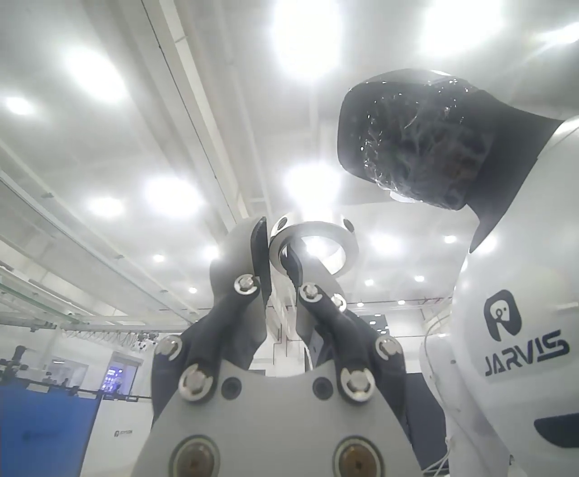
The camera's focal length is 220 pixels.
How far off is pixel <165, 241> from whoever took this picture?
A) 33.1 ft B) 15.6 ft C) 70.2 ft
B) 15.6 ft
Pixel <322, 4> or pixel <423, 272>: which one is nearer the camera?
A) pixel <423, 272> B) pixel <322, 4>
B) pixel <322, 4>
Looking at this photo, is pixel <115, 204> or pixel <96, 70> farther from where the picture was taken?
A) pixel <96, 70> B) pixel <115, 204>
B) pixel <115, 204>
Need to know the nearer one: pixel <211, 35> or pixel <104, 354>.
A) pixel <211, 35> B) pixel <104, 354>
A) pixel <211, 35>
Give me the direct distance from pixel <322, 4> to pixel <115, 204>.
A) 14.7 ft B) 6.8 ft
A) 14.7 ft
